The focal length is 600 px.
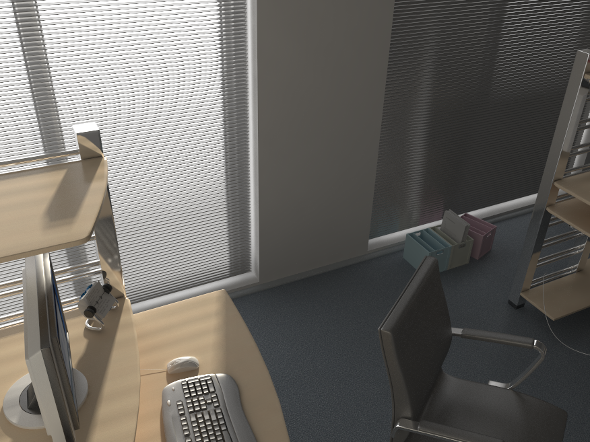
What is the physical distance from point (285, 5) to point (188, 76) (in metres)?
0.58

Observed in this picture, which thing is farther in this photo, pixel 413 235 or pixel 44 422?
pixel 413 235

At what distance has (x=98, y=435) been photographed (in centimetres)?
173

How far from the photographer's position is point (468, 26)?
3.58m

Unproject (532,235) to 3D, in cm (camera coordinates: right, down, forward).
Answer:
(135, 8, 338)

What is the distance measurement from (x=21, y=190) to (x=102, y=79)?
1146 mm

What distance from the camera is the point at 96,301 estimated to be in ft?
6.88

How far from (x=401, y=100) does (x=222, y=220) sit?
1.31 meters

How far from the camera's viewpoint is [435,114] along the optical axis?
3.81 metres

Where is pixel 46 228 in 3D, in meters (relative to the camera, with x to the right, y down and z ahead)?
(-0.66, 0.02, 1.58)

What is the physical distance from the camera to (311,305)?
3.62 metres

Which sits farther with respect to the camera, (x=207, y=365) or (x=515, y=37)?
(x=515, y=37)

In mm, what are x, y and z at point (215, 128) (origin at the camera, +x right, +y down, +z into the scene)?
(-415, -488, 3146)

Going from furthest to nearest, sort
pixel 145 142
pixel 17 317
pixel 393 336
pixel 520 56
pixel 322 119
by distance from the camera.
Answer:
1. pixel 520 56
2. pixel 322 119
3. pixel 145 142
4. pixel 17 317
5. pixel 393 336

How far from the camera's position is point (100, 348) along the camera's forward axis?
6.65 feet

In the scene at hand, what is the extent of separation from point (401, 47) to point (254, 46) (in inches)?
36.9

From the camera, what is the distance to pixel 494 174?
14.3 feet

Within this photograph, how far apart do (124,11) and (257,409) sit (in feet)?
5.93

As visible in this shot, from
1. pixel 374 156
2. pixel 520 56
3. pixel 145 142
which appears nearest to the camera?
pixel 145 142

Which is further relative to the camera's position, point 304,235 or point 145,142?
point 304,235

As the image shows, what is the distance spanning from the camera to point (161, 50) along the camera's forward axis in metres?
2.81

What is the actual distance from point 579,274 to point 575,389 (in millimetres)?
898

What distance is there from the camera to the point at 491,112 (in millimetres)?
4033
